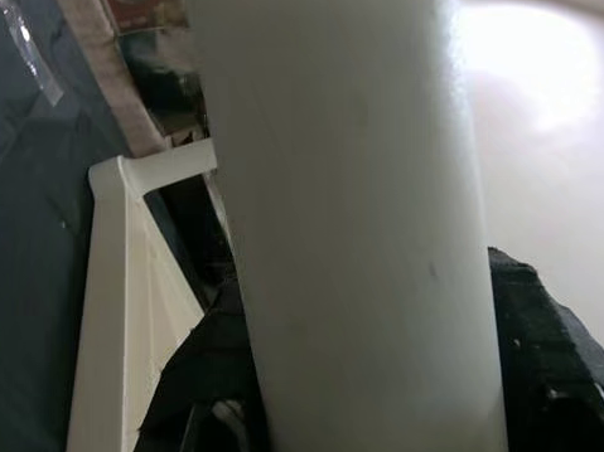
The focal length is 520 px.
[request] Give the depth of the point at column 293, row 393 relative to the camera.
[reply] Roughly 5.9 cm.
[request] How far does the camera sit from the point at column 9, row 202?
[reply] Roughly 35.1 cm.
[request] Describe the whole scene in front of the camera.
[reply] A smooth, pale grey, rounded object fills the middle of the view, with rough black gripper parts on either side of its lower end. To the left are a cream-coloured frame-like piece and a dark surface, with a patterned item near the top. The right side is a pale surface with a bright glare at the top.
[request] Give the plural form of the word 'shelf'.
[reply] The plural of 'shelf' is 'shelves'.
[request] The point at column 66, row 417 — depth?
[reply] Roughly 34.8 cm.
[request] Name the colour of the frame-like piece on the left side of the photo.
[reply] Cream or off-white
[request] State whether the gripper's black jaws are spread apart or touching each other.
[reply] The black jaws are spread apart, one on each side of the pale object.
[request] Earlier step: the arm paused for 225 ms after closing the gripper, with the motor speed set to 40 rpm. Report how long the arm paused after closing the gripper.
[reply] 225 ms
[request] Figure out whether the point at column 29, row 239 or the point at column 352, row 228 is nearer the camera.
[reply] The point at column 352, row 228.
